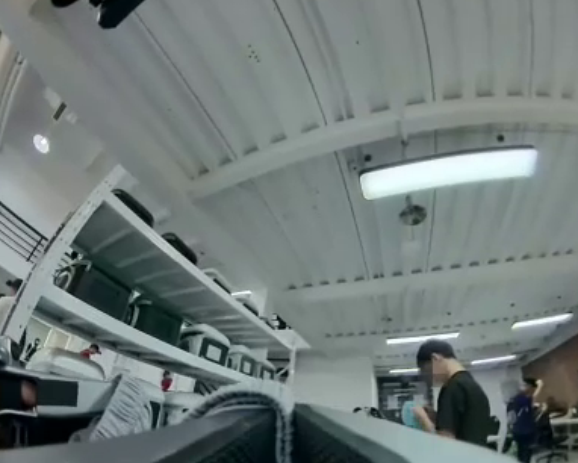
The actual distance between pixel (200, 300) and pixel (248, 336) is close to 0.7 meters.
The depth of pixel (205, 171) is 2.0 meters.
Measured from the camera, pixel (215, 362) is 1.2 meters away.
Of the two, pixel (248, 336) and pixel (200, 300), the one nearest the camera is pixel (200, 300).
The depth of pixel (253, 111) is 1.6 meters.
From pixel (205, 171) to pixel (253, 111) it is 0.7 meters.
